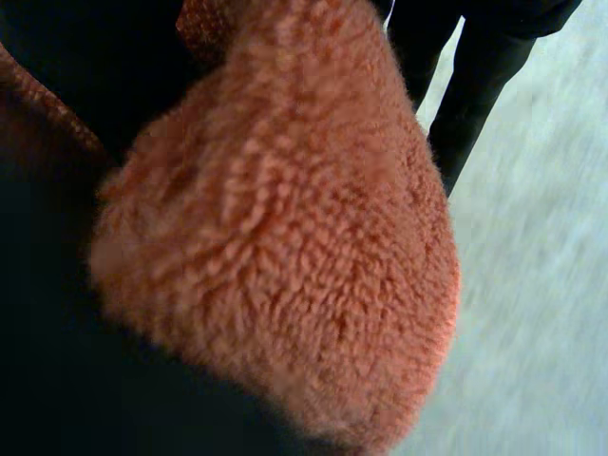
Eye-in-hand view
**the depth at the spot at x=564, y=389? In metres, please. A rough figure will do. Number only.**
0.44

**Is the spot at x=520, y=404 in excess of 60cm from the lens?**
No

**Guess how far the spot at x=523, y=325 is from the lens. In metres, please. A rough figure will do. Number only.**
0.46

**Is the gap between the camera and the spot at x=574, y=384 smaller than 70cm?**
Yes

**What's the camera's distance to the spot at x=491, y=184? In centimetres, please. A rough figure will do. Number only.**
51

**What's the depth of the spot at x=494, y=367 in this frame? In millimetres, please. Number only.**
442

